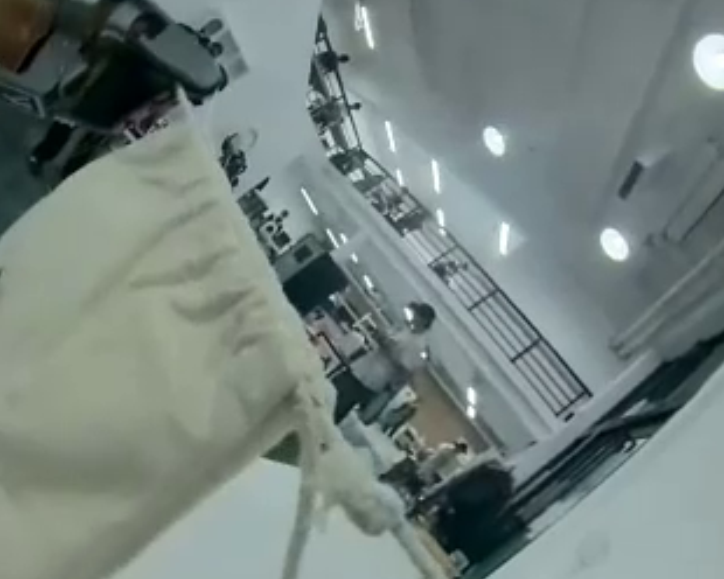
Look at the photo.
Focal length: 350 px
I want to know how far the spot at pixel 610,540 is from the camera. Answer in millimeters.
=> 579
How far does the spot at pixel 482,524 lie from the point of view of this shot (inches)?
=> 115.6
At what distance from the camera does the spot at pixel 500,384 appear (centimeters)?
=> 569.9
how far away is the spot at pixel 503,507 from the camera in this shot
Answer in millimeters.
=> 3101
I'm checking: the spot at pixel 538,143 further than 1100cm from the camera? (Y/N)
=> N
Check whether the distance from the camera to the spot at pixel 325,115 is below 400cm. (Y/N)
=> N
